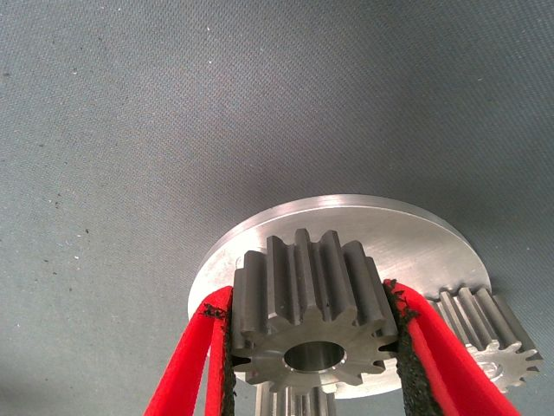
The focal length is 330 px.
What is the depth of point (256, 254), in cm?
9.0
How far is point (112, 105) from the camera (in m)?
0.11
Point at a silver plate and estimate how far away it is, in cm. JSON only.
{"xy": [416, 249], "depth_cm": 12.7}
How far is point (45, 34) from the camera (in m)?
0.10
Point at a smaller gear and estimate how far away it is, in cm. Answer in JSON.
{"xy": [479, 318], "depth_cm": 13.0}
